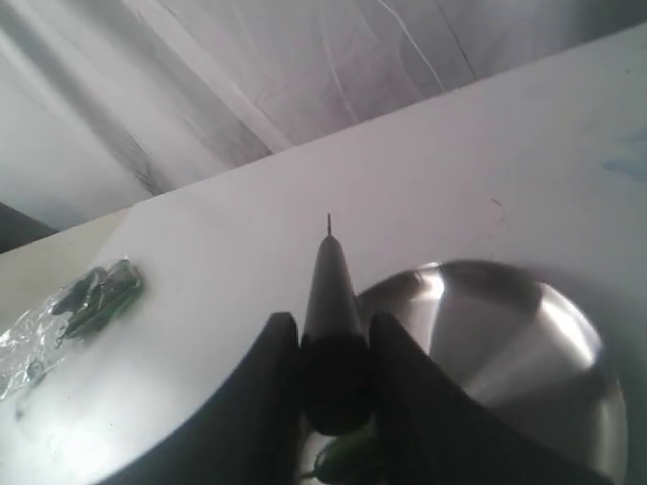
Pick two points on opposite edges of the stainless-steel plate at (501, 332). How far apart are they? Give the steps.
Real size: about 18.6 cm
Opposite edges: (411, 270), (626, 423)
Size in the image = sqrt((626 - 411)^2 + (423 - 270)^2) = 264 px
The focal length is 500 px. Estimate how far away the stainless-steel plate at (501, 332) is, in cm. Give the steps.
Distance from the camera = focal length * real size / size in the image = 500 * 18.6 / 264 = 35.2 cm
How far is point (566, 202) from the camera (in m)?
0.41
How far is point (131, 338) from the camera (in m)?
0.68
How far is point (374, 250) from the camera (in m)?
0.51
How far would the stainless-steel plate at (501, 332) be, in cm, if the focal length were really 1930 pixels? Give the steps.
Distance from the camera = focal length * real size / size in the image = 1930 * 18.6 / 264 = 136.0 cm
